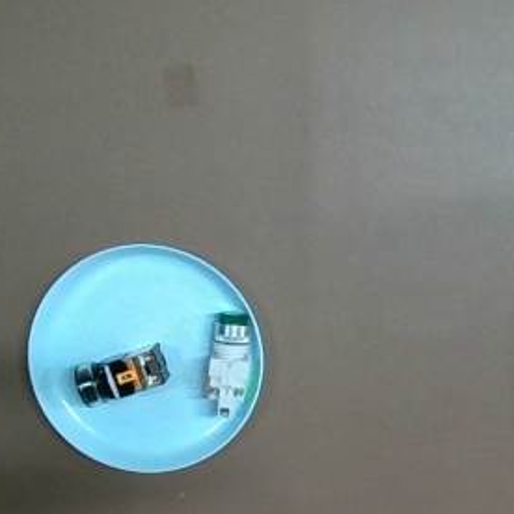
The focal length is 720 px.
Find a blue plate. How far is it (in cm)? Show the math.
Pixel: (133, 446)
Endpoints: (27, 358), (263, 358)
Apparent size = 263 - 27 = 236 px
Real size ≈ 18.8 cm
Distance = focal length * real size / apparent size = 720 * 18.8 / 236 = 57.4 cm
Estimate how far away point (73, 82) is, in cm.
54.4
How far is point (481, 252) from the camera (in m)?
0.588
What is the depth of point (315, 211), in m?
0.574
